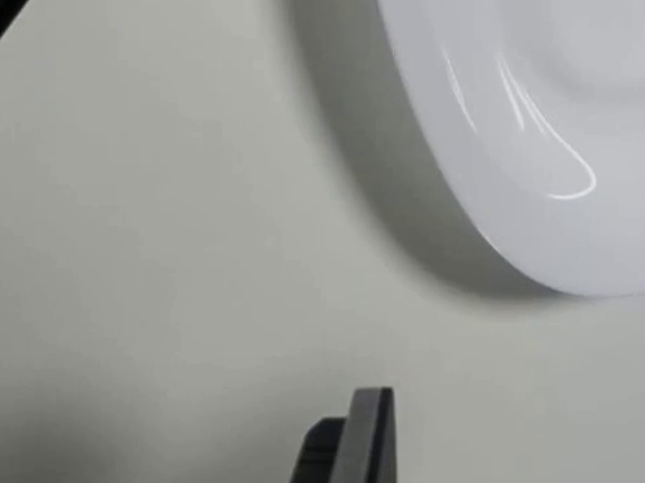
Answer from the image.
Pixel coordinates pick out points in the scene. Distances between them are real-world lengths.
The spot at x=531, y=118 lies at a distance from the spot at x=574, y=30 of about 3.1 centimeters.
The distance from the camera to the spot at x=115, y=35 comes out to 23.1 centimeters.
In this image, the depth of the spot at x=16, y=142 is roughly 23.3 centimeters.
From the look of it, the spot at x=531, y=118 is 25.5 centimeters from the camera.
